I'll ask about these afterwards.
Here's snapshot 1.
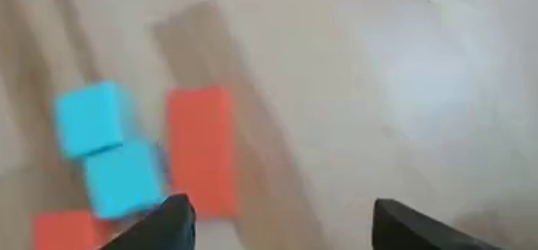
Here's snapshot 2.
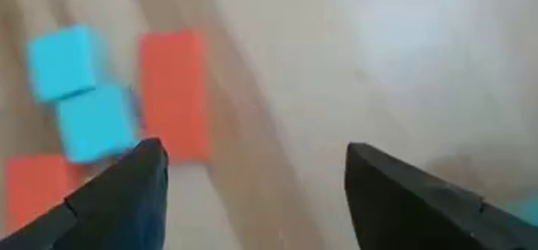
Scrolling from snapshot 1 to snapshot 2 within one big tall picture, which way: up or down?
down
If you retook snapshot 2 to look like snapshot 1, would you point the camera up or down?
up
